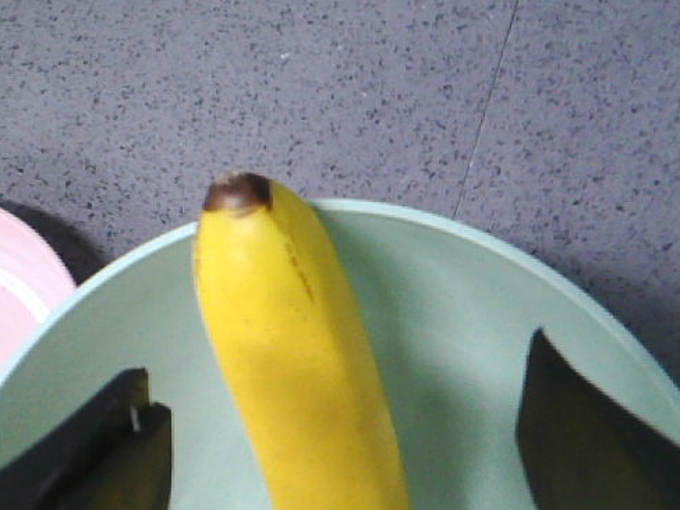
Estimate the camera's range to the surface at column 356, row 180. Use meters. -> 0.290
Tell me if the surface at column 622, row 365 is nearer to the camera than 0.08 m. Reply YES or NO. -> NO
